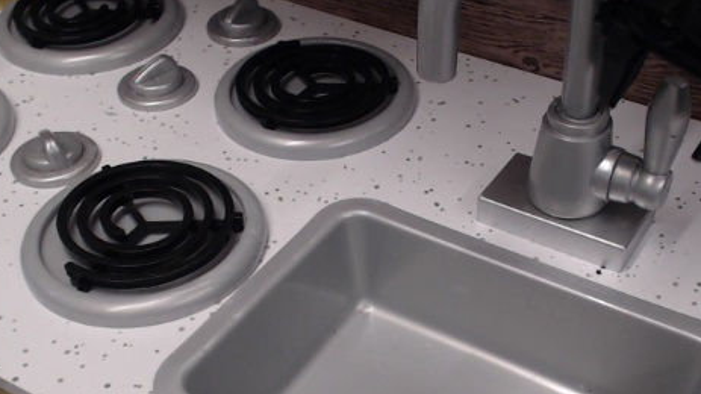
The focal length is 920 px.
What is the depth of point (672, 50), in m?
0.417
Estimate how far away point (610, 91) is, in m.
0.446
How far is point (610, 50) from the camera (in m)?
0.424
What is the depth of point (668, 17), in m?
0.398
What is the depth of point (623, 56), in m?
0.423
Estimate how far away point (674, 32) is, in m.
0.418
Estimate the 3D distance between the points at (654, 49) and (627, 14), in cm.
2.1
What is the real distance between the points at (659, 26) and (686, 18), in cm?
2.7
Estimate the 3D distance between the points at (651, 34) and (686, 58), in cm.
1.9
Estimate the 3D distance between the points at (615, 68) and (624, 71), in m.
0.005
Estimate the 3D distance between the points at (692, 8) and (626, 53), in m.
0.041
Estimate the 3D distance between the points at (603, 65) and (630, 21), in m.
0.029
